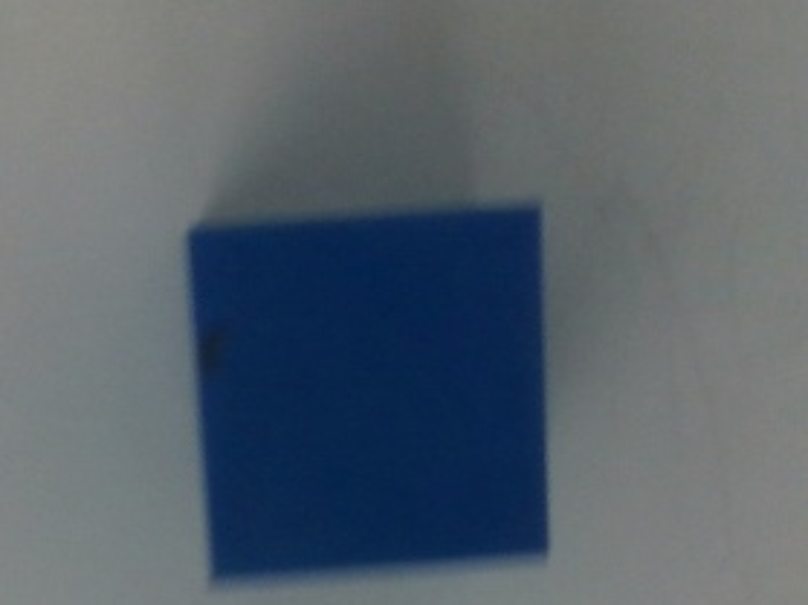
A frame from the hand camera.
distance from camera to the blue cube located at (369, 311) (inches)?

7.1 inches

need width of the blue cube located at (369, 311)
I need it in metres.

0.048 metres

